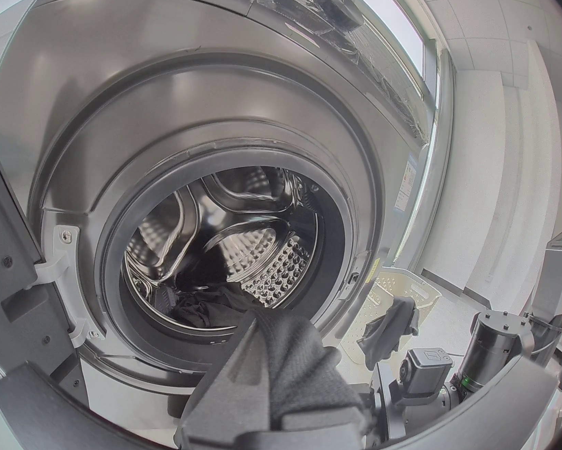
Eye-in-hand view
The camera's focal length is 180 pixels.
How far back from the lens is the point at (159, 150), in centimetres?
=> About 10.4 centimetres.
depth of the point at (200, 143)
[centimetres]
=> About 11.6 centimetres.
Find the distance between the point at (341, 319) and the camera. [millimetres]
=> About 345 millimetres.
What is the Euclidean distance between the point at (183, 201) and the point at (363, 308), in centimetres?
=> About 69.1 centimetres.
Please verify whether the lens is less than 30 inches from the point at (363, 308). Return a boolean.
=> True
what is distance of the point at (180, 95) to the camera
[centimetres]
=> About 9.5 centimetres.
